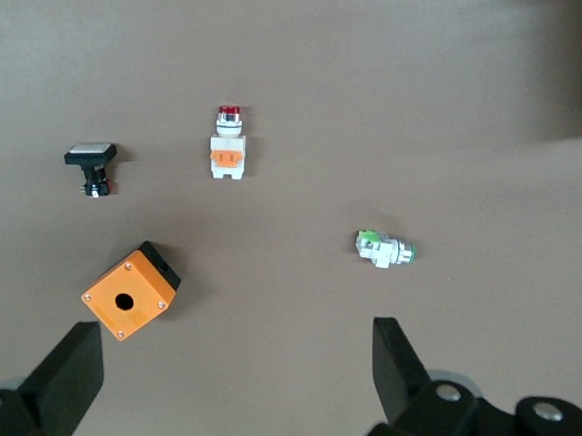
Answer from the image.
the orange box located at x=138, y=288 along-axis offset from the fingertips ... 34.5 cm
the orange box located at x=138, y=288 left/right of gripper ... left
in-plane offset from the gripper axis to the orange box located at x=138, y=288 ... left: 13.9 cm / down: 11.8 cm
